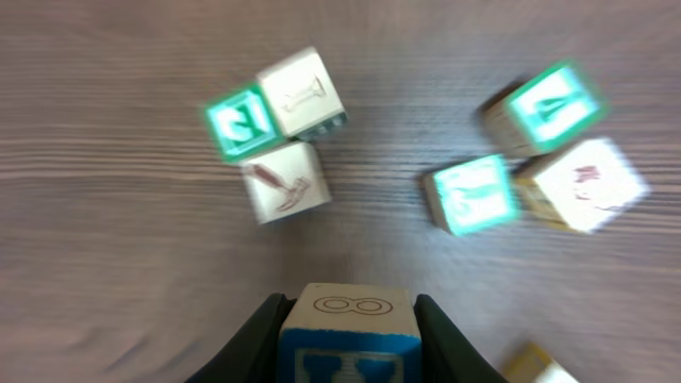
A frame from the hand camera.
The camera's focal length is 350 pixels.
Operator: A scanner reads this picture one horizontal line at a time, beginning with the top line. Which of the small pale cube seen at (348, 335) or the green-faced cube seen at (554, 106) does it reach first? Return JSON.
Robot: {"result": "the green-faced cube"}
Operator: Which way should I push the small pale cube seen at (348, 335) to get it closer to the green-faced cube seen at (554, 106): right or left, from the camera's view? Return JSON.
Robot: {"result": "right"}
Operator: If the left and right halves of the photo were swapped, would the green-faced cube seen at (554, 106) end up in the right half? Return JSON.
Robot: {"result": "no"}
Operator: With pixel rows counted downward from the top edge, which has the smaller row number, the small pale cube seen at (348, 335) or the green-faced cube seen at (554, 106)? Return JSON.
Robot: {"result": "the green-faced cube"}
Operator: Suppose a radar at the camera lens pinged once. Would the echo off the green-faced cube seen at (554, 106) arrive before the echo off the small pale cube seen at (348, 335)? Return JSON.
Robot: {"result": "no"}
